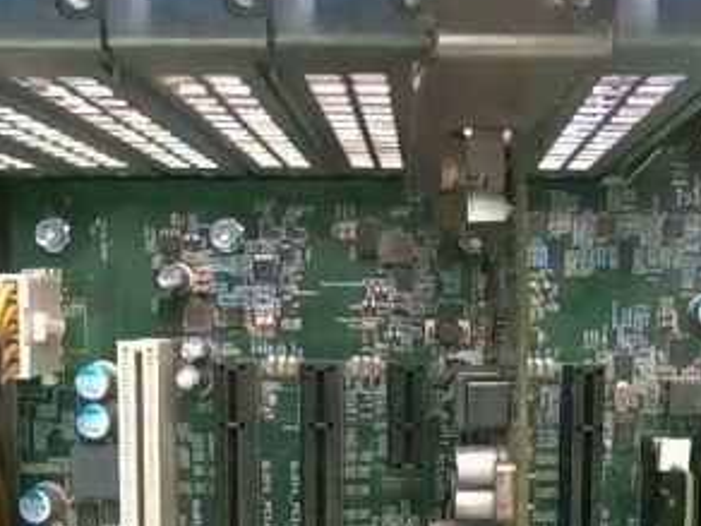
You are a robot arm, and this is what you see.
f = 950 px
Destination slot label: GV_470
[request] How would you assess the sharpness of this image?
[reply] The image is somewhat soft, and fine details such as the small printed text are blurred.
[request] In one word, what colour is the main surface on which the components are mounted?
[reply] Green
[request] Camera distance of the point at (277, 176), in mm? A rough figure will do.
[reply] 230mm
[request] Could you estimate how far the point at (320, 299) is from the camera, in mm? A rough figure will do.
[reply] 228mm
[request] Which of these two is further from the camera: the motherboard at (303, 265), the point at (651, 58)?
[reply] The motherboard at (303, 265)
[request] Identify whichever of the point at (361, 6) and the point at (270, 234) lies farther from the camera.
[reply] The point at (270, 234)
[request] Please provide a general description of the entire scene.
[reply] The photo shows the inside of a computer, with a green circuit board carrying several black expansion slots, one cream-coloured slot and many small components. Perforated metal slot covers run along the top, and an expansion card stands upright to the right of centre. A white connector with yellow and dark wires is visible at the left edge.
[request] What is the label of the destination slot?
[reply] The label is GV_470.
